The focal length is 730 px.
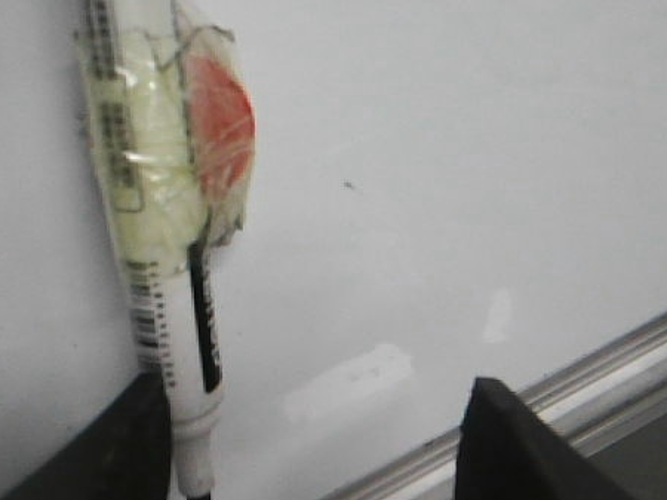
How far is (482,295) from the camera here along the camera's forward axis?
0.583ft

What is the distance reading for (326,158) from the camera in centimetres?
14.9

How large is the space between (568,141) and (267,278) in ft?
0.25

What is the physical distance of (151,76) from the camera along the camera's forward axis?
0.347 feet

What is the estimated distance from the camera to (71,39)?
12.2cm

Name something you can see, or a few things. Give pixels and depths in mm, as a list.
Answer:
- marker [145, 190]: 111 mm

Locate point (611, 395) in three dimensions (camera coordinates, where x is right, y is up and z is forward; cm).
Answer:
(7.5, -3.9, 20.2)

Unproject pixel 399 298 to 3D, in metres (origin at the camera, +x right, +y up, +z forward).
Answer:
(0.015, -0.011, 0.169)

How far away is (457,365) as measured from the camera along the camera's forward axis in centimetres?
18.3

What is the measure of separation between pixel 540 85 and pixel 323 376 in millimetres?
81

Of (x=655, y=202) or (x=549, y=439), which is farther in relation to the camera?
(x=655, y=202)

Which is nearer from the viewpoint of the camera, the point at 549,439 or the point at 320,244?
the point at 549,439

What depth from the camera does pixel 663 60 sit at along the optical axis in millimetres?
171

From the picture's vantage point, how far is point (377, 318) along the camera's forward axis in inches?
6.64

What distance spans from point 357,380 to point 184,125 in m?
0.09

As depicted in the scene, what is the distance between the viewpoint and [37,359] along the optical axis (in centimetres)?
14.2

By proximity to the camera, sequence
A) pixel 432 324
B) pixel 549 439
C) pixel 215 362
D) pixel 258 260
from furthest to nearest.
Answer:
pixel 432 324 > pixel 258 260 > pixel 215 362 > pixel 549 439

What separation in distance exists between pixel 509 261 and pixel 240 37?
8.5 centimetres
